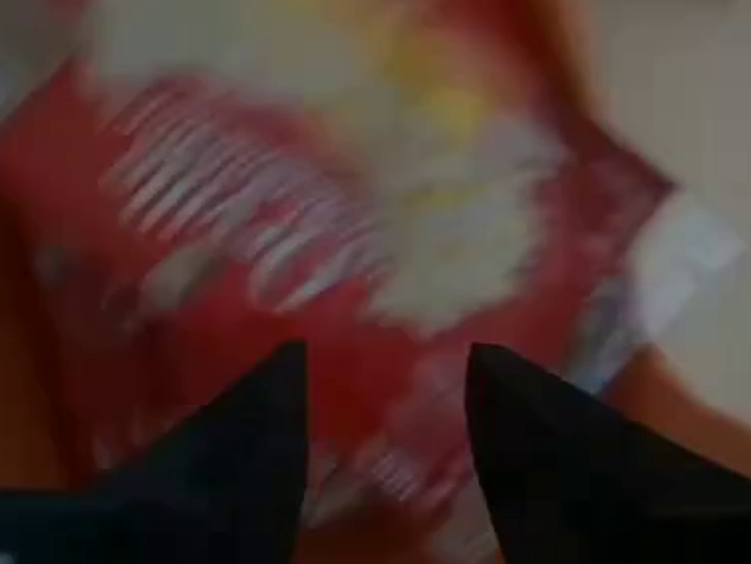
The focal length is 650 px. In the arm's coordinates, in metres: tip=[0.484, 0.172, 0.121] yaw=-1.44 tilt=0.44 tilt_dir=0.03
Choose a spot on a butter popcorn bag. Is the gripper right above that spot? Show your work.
Butter popcorn bag: at (336, 195)
Spot straight below the gripper: (391, 367)
Gap right in the picture ≈ -0.010 m
Gap up in the picture ≈ 0.032 m
Picture right, in the arm's axes = (cos(yaw), sin(yaw)) = (cos(-1.44), sin(-1.44)) = (0.130, -0.991)
Picture up, in the arm's axes = (-sin(yaw), cos(yaw)) = (0.991, 0.130)
Move = gap right × picture right + gap up × picture up = -0.010 × (0.130, -0.991) + 0.032 × (0.991, 0.130) = (0.030, 0.014) m
Target = tip + move = (0.484, 0.172) + (0.030, 0.014) = (0.514, 0.186) m
Length of the move = √(0.030² + 0.014²) = 0.033 m
Lined up (within 0.02 m)? 0.033 ≥ 0.02, so no
